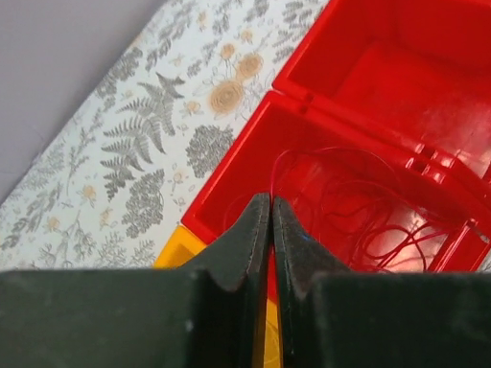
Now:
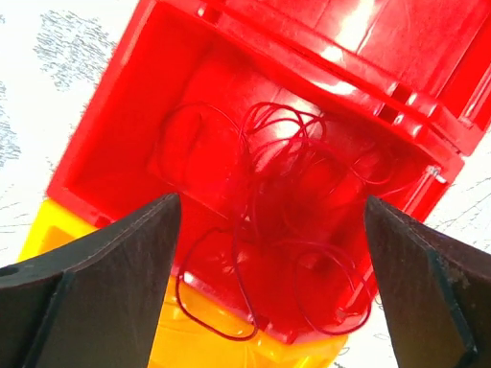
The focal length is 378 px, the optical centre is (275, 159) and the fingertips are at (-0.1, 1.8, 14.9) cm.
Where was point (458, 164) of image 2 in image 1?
out of view
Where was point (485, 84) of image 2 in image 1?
out of view
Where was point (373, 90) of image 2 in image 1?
[406, 150]
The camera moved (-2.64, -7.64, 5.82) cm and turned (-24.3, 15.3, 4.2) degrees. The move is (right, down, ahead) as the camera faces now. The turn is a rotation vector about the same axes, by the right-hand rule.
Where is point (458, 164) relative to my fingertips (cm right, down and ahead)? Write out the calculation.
In image 1: out of view, so can't triangulate
Estimated depth ≈ 19.9 cm
Right of the camera ≈ 9.8 cm
Down from the camera ≈ 0.2 cm
Offset = (right, down, depth) - fingertips = (9.8, 0.2, 19.9) - (-0.1, 1.8, 14.9) = (9.9, -1.6, 5.0) cm
Would closing now pinch that exact spot? no
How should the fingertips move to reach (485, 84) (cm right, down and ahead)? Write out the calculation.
In image 1: out of view, so can't triangulate
Estimated depth ≈ 18.7 cm
Right of the camera = (x - centre x) · depth / focal length = (485 - 275) · 18.7 / 378 = 10.4 cm
Down from the camera = (y - centre y) · depth / focal length = (84 - 159) · 18.7 / 378 = -3.7 cm
Offset = (right, down, depth) - fingertips = (10.4, -3.7, 18.7) - (-0.1, 1.8, 14.9) = (10.5, -5.5, 3.8) cm
Would closing now pinch that exact spot? no
